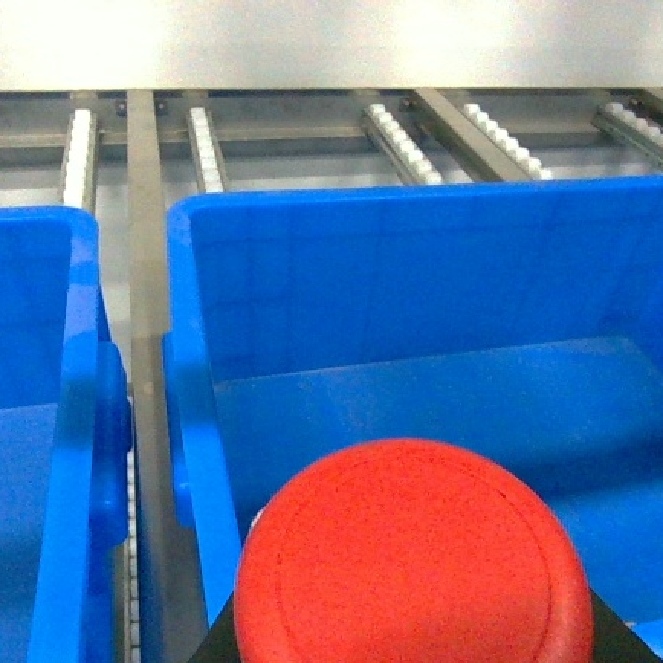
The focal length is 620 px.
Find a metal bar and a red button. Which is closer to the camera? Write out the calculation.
Metal bar: at (485, 161), depth ≈ 85.0 cm
Red button: at (413, 591), depth ≈ 6.5 cm
Comparison: 6.5 < 85.0
Answer: red button
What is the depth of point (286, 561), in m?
0.07
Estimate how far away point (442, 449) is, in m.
0.07
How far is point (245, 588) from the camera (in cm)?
6.7
